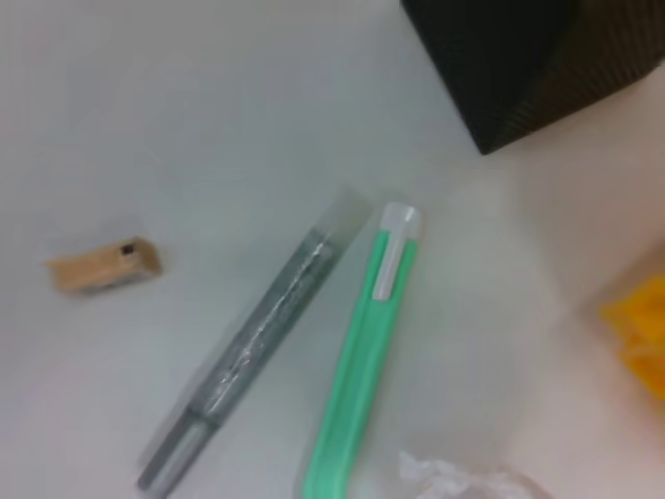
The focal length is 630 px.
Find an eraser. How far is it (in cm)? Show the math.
Location: (105, 265)
Edges: (98, 247), (109, 287)
Span in the image = sqrt((109 - 98)^2 + (287 - 247)^2) = 41 px
True span ≈ 1.4 cm
Distance from the camera = focal length * true span / span in the image = 630 * 1.4 / 41 = 21.5 cm
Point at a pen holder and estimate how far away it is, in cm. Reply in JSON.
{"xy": [520, 53], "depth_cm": 17.5}
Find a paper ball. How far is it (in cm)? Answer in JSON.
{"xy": [468, 481], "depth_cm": 22.2}
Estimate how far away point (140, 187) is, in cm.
24.3
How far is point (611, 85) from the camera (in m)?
0.23
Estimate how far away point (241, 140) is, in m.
0.24
